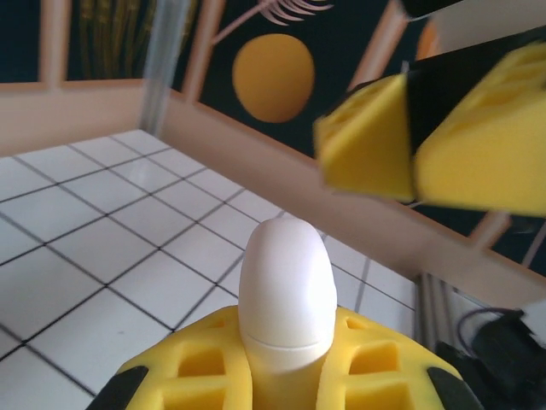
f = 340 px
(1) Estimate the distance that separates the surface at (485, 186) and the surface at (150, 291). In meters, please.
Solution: 0.409 meters.
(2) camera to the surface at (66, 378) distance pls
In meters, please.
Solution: 0.305 meters.
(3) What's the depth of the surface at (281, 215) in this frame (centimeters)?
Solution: 70.4 centimeters.
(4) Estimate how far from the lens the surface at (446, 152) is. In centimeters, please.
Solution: 8.6 centimeters.
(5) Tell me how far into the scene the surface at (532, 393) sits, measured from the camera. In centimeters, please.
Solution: 36.2 centimeters.
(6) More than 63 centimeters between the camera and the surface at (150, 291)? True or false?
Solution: False.
